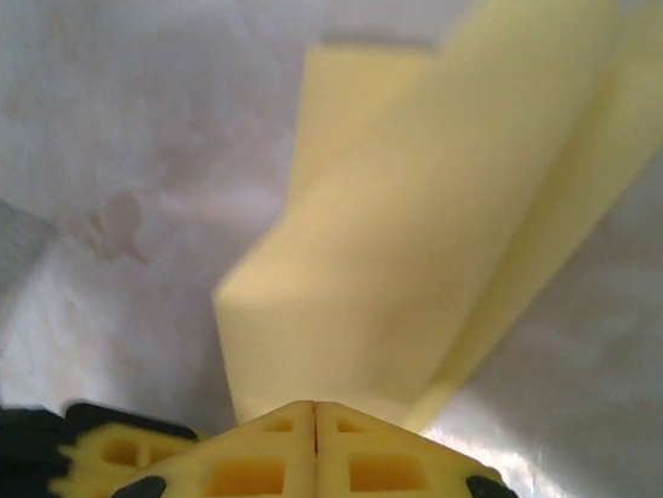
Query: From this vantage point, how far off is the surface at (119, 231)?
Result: 0.18 m.
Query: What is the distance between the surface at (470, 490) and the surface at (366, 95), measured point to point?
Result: 0.08 m.
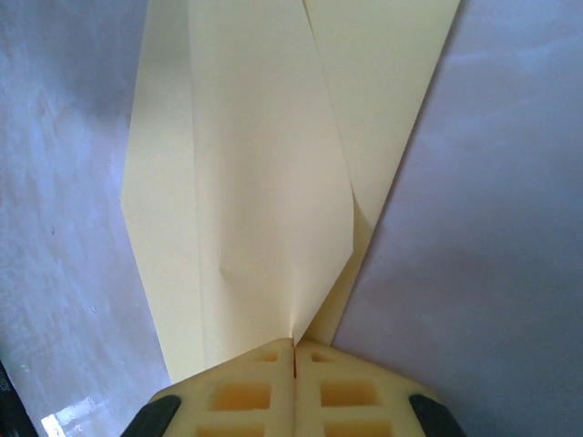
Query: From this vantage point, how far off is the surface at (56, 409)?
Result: 0.25 m.
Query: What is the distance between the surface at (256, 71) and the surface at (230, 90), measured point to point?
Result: 0.01 m.
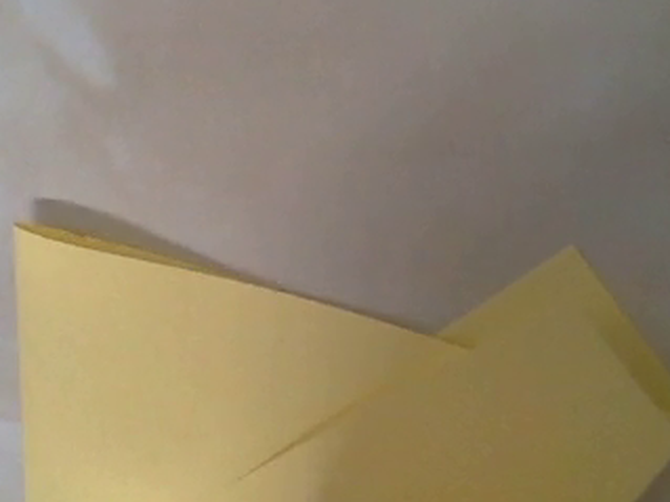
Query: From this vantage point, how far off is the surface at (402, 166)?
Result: 0.08 m.
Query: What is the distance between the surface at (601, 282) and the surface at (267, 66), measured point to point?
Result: 0.04 m.
